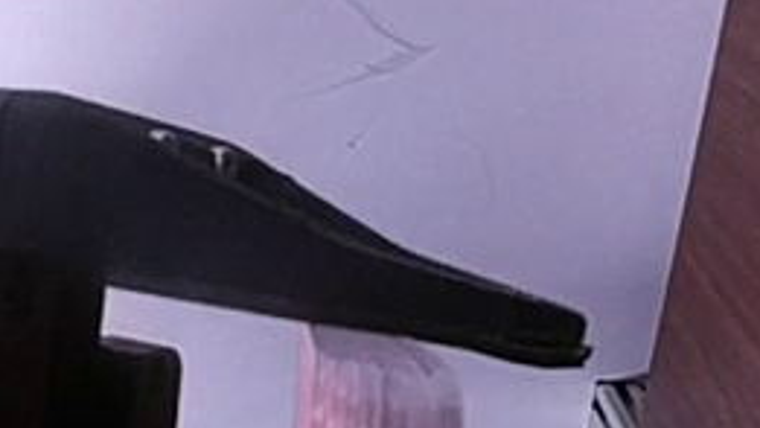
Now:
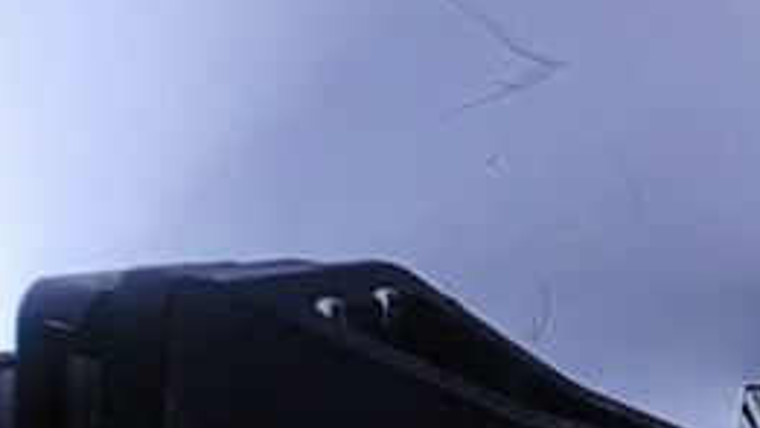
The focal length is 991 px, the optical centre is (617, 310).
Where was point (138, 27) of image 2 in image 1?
out of view
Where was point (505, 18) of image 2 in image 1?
out of view
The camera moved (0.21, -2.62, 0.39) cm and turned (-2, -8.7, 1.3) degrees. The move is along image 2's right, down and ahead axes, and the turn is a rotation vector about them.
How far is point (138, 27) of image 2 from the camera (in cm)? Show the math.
In image 1: out of view, so can't triangulate
Depth by eye ~ 45.6 cm
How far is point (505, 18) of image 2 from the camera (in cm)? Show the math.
In image 1: out of view, so can't triangulate
Depth by eye ~ 48.4 cm
